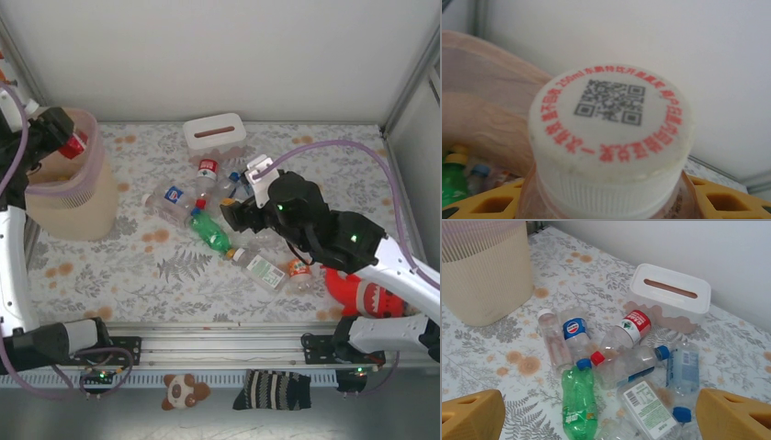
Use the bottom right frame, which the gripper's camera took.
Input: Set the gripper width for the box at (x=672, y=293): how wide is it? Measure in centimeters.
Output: 18.5 cm
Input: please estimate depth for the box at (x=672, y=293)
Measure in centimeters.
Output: 53.4 cm
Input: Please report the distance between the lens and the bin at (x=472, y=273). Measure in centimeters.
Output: 42.7 cm
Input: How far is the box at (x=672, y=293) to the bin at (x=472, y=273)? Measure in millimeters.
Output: 431 mm
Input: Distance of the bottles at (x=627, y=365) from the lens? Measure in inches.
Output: 17.7 in
